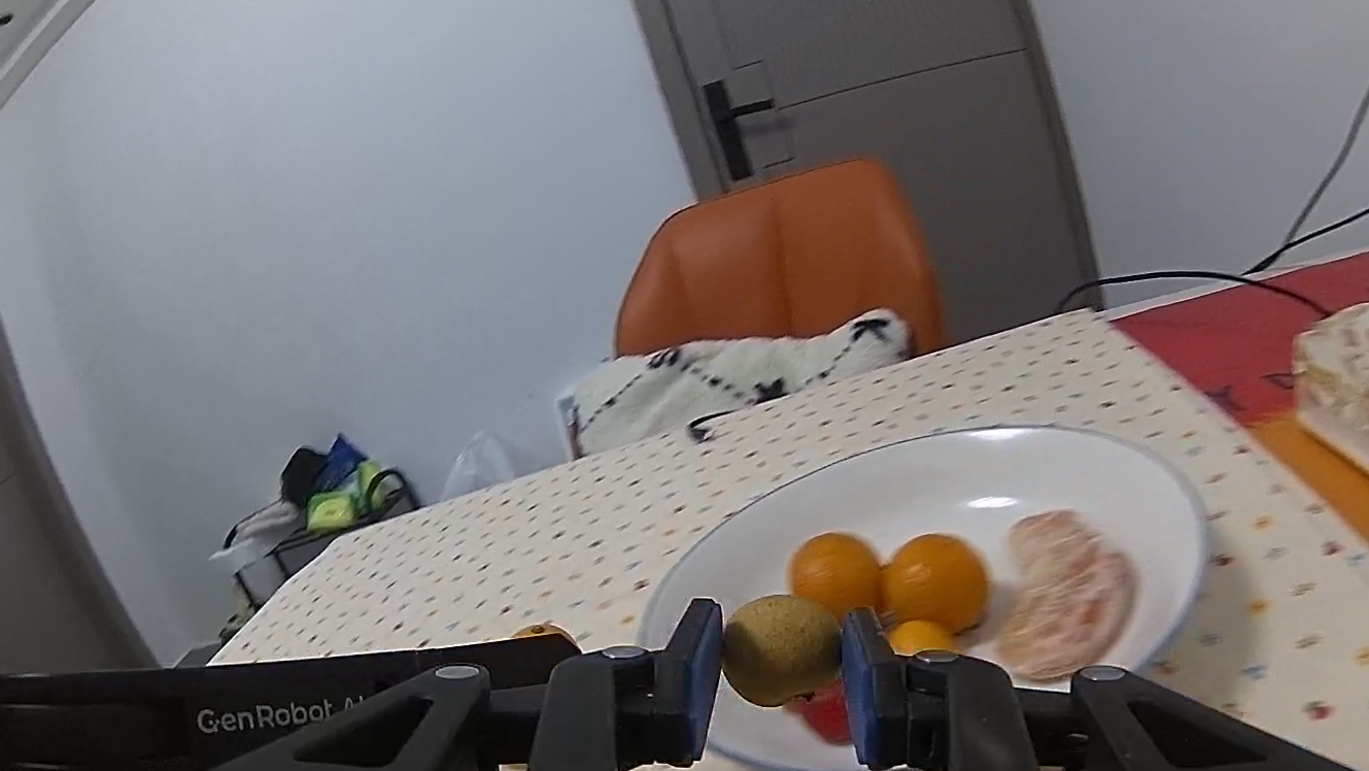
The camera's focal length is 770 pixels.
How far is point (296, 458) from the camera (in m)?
1.824
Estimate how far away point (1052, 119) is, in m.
1.663
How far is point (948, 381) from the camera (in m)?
0.529
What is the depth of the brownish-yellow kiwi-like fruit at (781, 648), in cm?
13.4
